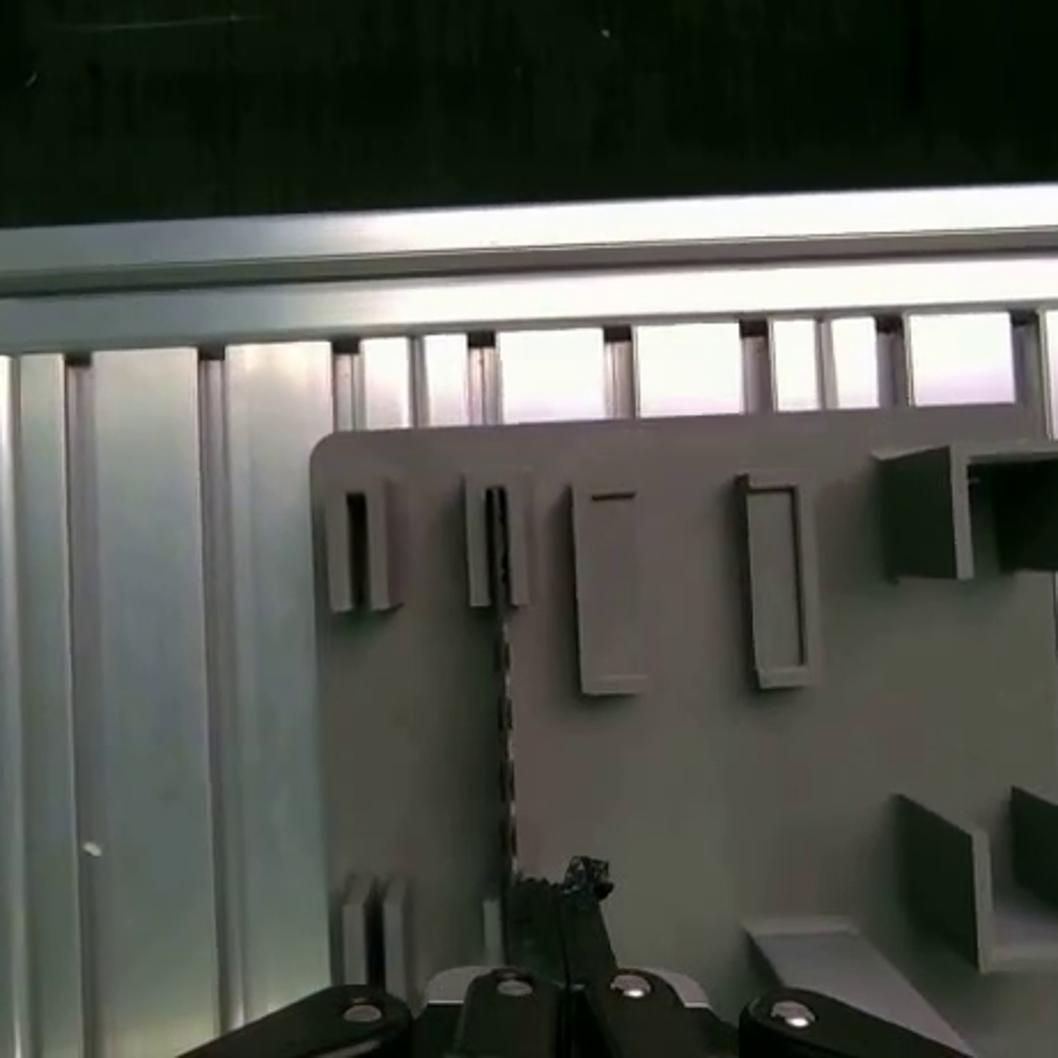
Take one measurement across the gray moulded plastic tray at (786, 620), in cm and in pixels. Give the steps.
True size ≈ 16.5 cm
Edge pixels: (711, 419), (734, 1006)
Size in the image = sqrt((734 - 711)^2 + (1006 - 419)^2) = 587 px
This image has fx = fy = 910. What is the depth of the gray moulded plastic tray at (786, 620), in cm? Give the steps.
Depth = focal length * true size / size in the image = 910 * 16.5 / 587 = 25.6 cm
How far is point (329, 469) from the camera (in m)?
0.257
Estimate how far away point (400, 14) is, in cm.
108.5
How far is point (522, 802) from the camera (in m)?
0.255
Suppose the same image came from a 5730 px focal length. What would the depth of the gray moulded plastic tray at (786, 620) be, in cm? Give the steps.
Depth = focal length * true size / size in the image = 5730 * 16.5 / 587 = 161.1 cm
